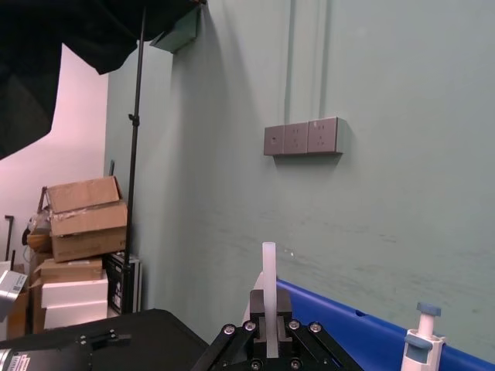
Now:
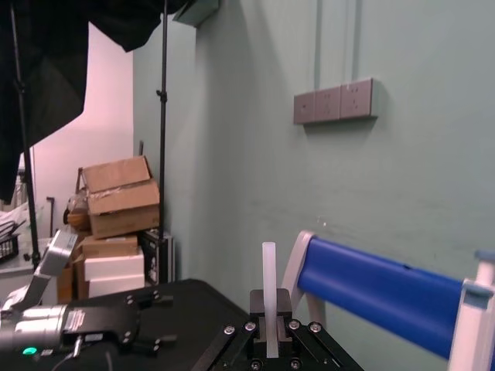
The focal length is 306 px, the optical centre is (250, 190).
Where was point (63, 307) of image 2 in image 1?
[6, 352]
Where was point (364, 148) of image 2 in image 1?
[330, 182]
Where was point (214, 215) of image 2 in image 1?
[183, 240]
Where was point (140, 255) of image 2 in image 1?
[104, 280]
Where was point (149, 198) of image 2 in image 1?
[117, 220]
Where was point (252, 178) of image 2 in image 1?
[222, 205]
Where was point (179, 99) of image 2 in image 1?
[153, 121]
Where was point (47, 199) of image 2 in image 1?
[6, 217]
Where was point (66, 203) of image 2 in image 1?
[26, 223]
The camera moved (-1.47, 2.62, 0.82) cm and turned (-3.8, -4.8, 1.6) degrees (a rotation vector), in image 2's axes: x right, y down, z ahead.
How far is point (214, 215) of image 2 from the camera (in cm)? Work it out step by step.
Same point in image 1: (183, 240)
Lens distortion: small
With the camera's turn undone = (183, 240) rotated by (3.8, 4.8, -1.6) degrees = (211, 220)
Parallax in y = 220 - 215 = 5 px, too small to triangulate
Depth by eye ≈ 143.2 cm
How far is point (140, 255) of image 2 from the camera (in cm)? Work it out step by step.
Same point in image 1: (104, 280)
Lens distortion: small
With the camera's turn undone = (104, 280) rotated by (3.8, 4.8, -1.6) degrees = (139, 259)
Parallax in y = 259 - 255 = 4 px, too small to triangulate
Depth by eye ≈ 176.4 cm
